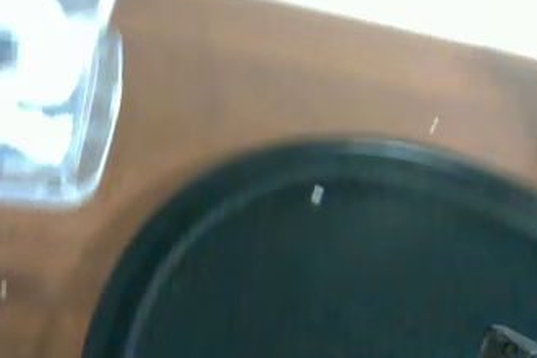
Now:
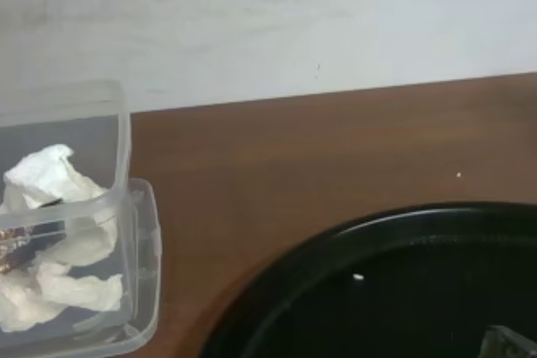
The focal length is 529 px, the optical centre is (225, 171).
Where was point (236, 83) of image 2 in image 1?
out of view
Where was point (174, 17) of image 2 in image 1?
out of view
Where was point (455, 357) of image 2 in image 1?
[393, 295]
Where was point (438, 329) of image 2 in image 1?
[383, 266]
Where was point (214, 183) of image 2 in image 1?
[187, 61]
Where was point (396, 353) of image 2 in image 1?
[338, 278]
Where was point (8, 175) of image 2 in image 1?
out of view
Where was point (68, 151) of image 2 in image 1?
out of view
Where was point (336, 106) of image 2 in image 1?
[329, 22]
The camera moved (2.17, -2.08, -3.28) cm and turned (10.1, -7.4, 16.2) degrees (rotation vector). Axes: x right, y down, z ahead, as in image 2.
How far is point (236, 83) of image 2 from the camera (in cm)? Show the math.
Match in image 1: out of view, so can't triangulate
Depth ~ 62.0 cm
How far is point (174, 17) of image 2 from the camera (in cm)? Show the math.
Match in image 1: out of view, so can't triangulate
Depth ~ 57.8 cm
